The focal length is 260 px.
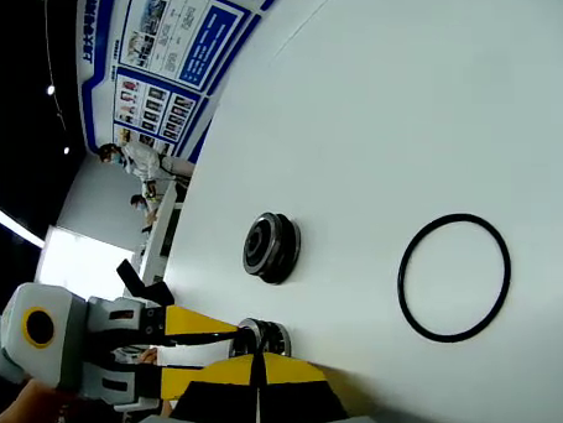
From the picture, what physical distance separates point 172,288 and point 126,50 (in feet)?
8.810

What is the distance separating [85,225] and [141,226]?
0.989 metres

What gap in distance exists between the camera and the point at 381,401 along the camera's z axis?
7.1 cm

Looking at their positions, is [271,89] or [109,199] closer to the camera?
[271,89]

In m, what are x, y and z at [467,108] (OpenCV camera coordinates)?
(0.077, -0.044, 0.082)

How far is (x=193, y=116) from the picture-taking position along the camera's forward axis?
9.716ft

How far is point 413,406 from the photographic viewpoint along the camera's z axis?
6.0 centimetres

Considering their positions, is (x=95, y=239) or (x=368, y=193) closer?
(x=368, y=193)

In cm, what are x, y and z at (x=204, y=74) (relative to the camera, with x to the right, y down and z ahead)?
(-74.9, -141.9, 234.6)

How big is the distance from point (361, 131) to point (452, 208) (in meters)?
0.076

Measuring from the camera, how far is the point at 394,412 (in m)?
0.065

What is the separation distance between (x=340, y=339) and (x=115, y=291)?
4283mm

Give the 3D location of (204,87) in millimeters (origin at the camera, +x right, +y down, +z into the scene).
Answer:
(-792, -1356, 2513)

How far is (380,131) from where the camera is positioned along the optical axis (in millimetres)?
127

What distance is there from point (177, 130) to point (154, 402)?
3.551m

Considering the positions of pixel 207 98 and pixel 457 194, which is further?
pixel 207 98

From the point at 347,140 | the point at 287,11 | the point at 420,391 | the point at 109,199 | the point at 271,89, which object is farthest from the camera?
the point at 109,199

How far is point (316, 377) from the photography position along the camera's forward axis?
81 mm

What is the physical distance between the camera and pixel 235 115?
504mm

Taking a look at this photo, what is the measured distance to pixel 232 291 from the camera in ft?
0.715

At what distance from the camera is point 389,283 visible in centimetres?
9.3

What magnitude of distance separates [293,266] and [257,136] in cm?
20.5

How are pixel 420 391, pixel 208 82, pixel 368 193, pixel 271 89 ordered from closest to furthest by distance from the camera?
pixel 420 391 < pixel 368 193 < pixel 271 89 < pixel 208 82
